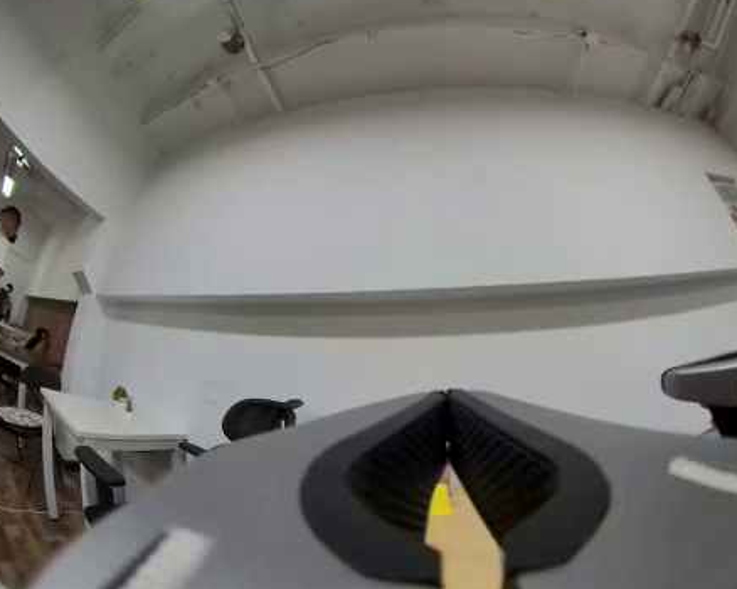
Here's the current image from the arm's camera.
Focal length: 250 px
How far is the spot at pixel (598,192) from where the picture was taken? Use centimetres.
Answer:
84.3 centimetres, roughly.
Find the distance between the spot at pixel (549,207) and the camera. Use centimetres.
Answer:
89.8 centimetres.
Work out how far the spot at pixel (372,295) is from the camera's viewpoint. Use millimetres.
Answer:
Around 1050 millimetres.
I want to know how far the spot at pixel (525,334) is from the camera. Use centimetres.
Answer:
I'd estimate 90.2 centimetres.
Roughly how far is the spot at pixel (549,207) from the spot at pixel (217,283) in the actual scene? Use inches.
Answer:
About 64.9 inches apart.
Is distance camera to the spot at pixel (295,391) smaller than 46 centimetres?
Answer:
no
